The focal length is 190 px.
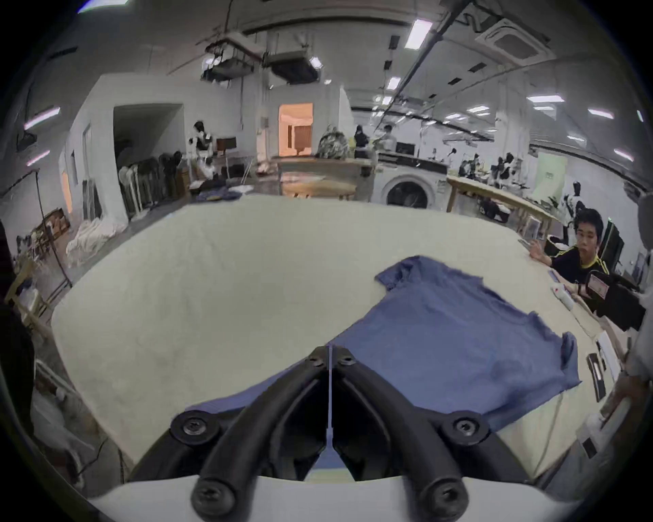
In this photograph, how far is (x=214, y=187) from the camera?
3057 millimetres

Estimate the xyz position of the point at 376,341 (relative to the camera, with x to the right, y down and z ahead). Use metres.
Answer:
(0.082, 0.133, 0.297)

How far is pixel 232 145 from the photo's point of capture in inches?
174.47

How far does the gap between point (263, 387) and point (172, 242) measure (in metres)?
0.576

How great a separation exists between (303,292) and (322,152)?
155.3cm

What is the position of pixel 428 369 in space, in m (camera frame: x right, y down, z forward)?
(0.161, 0.172, 0.250)

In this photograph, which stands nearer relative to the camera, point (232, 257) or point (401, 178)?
point (232, 257)

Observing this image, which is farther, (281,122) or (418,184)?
(281,122)

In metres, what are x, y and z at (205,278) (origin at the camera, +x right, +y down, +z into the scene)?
(-0.281, 0.040, 0.394)

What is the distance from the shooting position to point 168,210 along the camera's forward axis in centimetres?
279.4

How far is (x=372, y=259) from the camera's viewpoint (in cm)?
50.9

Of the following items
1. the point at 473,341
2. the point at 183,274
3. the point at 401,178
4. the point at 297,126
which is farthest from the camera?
the point at 297,126

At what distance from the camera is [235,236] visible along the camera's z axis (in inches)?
22.39

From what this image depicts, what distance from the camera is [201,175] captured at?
298.4 cm

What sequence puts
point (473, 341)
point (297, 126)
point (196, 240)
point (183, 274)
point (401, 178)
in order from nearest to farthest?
point (473, 341)
point (183, 274)
point (196, 240)
point (401, 178)
point (297, 126)

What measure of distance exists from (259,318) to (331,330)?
0.423ft

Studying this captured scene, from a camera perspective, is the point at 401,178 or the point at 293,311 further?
the point at 401,178

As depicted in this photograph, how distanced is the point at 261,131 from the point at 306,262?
6400 mm

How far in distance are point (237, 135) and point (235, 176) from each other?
5.237ft

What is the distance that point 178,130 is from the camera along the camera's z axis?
118.76 inches

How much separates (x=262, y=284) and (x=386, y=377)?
298 mm

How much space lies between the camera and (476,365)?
24.0 cm

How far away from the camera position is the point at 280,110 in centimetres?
504.2
